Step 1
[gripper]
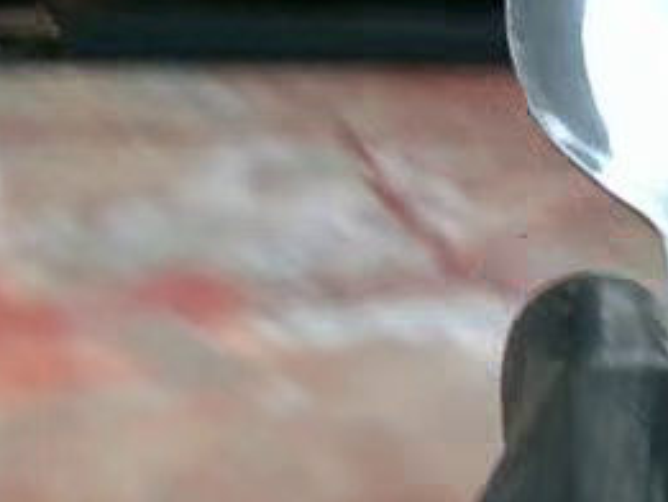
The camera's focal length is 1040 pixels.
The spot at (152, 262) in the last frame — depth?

The distance from the camera to the spot at (152, 262) in the last frame is 50.0 cm.

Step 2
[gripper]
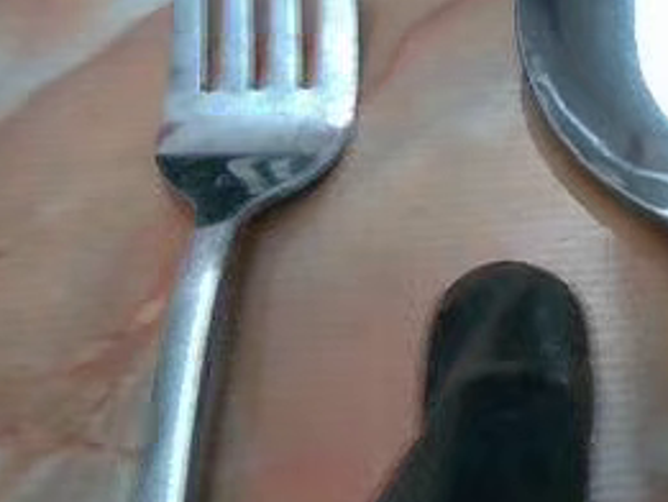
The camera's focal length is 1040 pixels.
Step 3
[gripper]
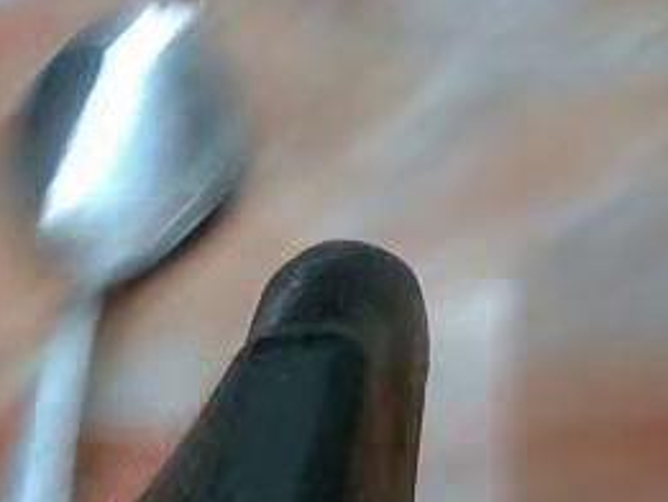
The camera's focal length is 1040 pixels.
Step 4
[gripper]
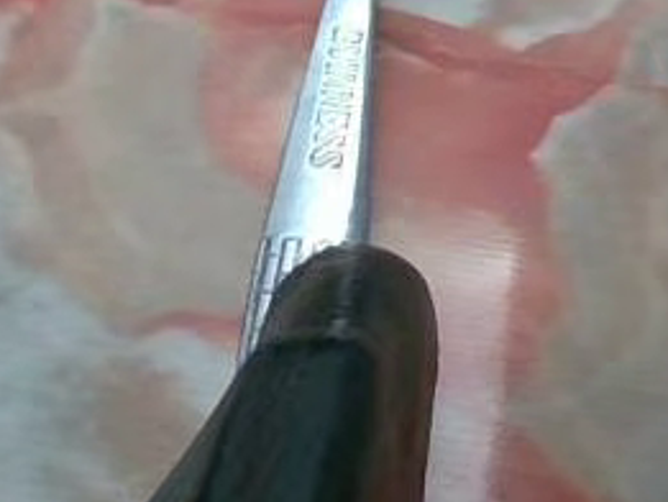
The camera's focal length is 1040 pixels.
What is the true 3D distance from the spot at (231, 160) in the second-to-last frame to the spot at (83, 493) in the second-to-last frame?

Going straight from the spot at (231, 160) in the second-to-last frame to the spot at (83, 493) in the second-to-last frame covers 7.1 cm.

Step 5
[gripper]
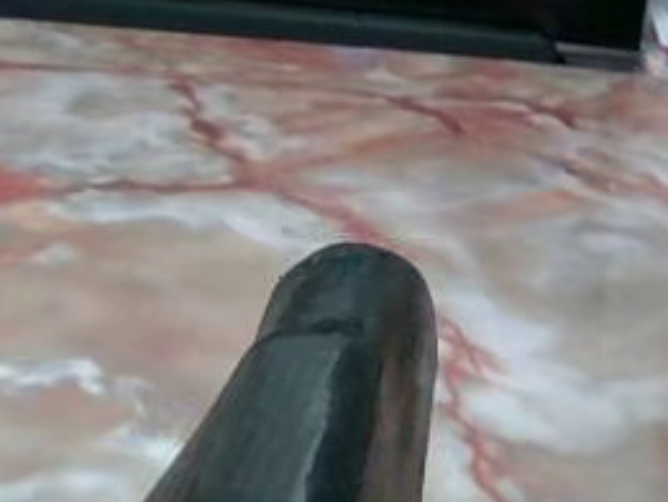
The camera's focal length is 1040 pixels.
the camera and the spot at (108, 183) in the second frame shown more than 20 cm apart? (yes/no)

No

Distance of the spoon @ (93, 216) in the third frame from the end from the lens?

The spoon @ (93, 216) in the third frame from the end lies at roughly 18.6 cm from the camera.

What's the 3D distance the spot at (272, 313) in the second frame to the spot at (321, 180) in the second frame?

The spot at (272, 313) in the second frame and the spot at (321, 180) in the second frame sit about 1.8 cm from each other.

